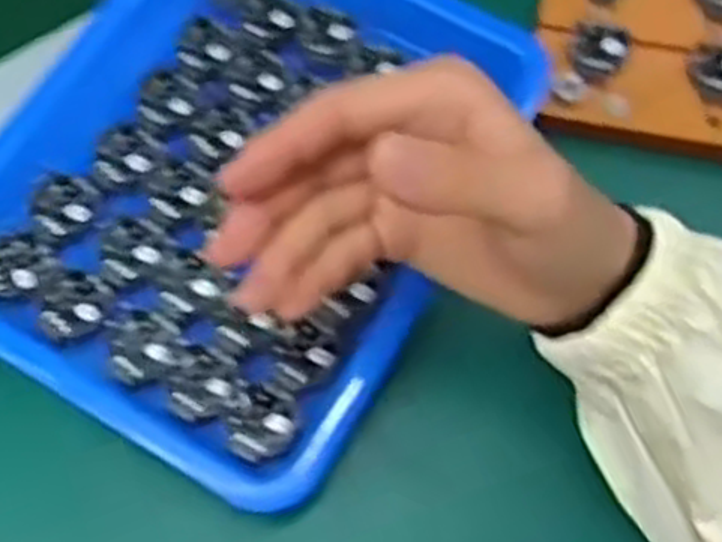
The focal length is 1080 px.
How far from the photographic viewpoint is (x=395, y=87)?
31.7cm

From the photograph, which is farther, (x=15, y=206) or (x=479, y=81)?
(x=15, y=206)

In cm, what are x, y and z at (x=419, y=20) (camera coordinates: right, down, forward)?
(2.4, -10.6, 45.0)

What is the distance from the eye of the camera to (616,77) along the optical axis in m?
0.447

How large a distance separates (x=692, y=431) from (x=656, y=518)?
0.139 feet

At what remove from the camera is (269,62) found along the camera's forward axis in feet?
1.464

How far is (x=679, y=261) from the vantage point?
340 millimetres

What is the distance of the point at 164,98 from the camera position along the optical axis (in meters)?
0.437

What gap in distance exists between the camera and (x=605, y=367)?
347 mm

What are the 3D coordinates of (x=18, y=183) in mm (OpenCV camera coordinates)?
(-134, -35, 419)

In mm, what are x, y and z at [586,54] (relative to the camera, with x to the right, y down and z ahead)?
(93, -91, 447)

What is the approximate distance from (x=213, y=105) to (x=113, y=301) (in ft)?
0.297

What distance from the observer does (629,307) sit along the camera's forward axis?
1.109ft

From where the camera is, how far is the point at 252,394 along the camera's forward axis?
0.396 meters

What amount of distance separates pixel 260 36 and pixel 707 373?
0.740 feet

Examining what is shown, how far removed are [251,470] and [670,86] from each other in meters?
0.228

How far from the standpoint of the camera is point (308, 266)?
0.332 meters

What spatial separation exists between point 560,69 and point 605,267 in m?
0.133
